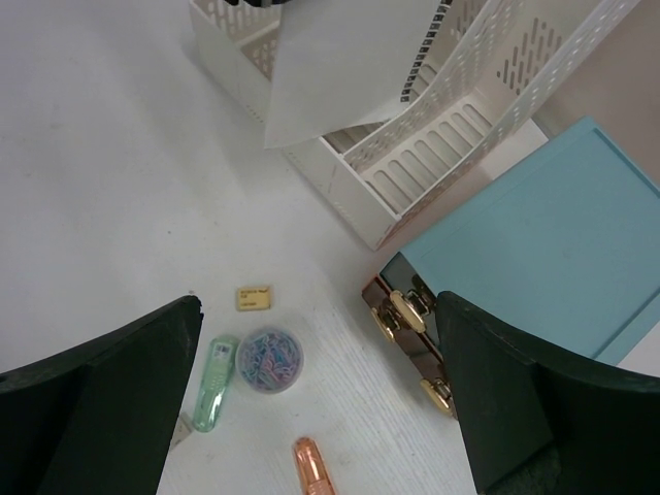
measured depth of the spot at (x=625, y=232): 13.0 in.
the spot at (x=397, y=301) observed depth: 12.8 in.
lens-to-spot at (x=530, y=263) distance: 12.2 in.
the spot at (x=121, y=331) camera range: 4.2 in.
